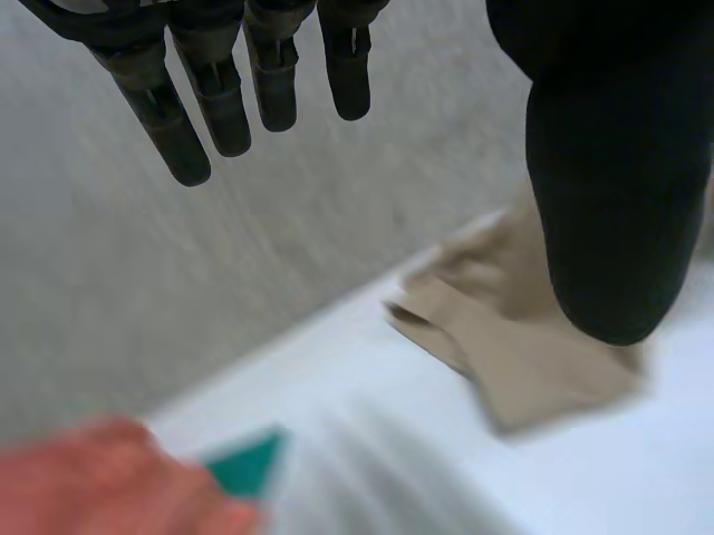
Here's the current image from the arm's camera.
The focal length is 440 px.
Is distance camera to point <95, 124> smaller than 100 centimetres? Reply YES or NO.
YES
Which would the camera see as farther away: the trousers seen at <501, 344> or point <146, 270>?
That's point <146, 270>.
Does the green cloth seen at <245, 469> sit beyond the 60 centimetres mark from the camera? Reply YES or NO.
NO
camera to point <519, 74> distance pls
80 centimetres from the camera.
Who is nearer to the camera, point <300, 402> or point <512, 486>?
Pretty sure it's point <512, 486>.
